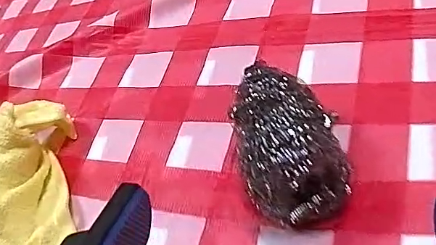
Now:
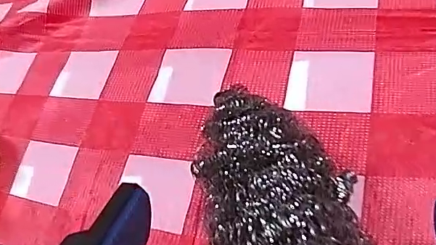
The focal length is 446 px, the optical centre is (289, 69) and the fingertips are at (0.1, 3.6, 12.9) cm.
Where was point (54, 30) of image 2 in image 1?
[119, 39]
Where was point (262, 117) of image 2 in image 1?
[275, 78]
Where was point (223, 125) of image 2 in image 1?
[250, 85]
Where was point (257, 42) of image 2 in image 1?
[277, 39]
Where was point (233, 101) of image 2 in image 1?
[257, 70]
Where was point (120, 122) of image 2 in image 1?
[175, 100]
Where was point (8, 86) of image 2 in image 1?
[83, 82]
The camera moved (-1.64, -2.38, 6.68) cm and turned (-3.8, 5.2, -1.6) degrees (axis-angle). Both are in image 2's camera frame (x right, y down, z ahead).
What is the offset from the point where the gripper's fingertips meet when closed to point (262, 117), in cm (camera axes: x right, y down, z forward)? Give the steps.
Same point in image 1: (275, 78)
Lens distortion: small
Without the rotation = (275, 78) rotated by (3.8, -5.2, 1.6) degrees = (234, 47)
Shift in y = 47 - 117 = -70 px
Pixels from centre = 47 - 69 = -22 px
Depth = (focal length * move down - pixels from centre * move ahead) / shift = (446 * (-2.38) - (-22) * 6.68) / (-70) = (-1061.48 - (-146.96)) / (-70) = -914.52 / (-70) = 13.1 cm
Right of the camera = (x - centre x) * depth / focal length = (262 - 289) * 13.1 / 446 = -0.8 cm
Down from the camera = (y - centre y) * depth / focal length = (117 - 69) * 13.1 / 446 = 1.4 cm
Offset = (right, down, depth) - fingertips = (-0.8, 1.4, 13.1) - (0.1, 3.6, 12.9) = (-0.9, -2.2, 0.2) cm
Is that point where the fingertips would close? no
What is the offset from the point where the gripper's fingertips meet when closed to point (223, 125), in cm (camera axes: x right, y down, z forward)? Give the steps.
Same point in image 1: (250, 85)
Lens distortion: small
Without the rotation = (250, 85) rotated by (3.8, -5.2, 1.6) degrees = (209, 54)
Shift in y = 54 - 125 = -71 px
Pixels from centre = 54 - 69 = -15 px
Depth = (focal length * move down - pixels from centre * move ahead) / shift = (446 * (-2.38) - (-15) * 6.68) / (-71) = (-1061.48 - (-100.2)) / (-71) = -961.28 / (-71) = 13.5 cm
Right of the camera = (x - centre x) * depth / focal length = (223 - 289) * 13.5 / 446 = -2.0 cm
Down from the camera = (y - centre y) * depth / focal length = (125 - 69) * 13.5 / 446 = 1.7 cm
Offset = (right, down, depth) - fingertips = (-2.0, 1.7, 13.5) - (0.1, 3.6, 12.9) = (-2.1, -1.9, 0.6) cm
Is that point where the fingertips would close? maybe
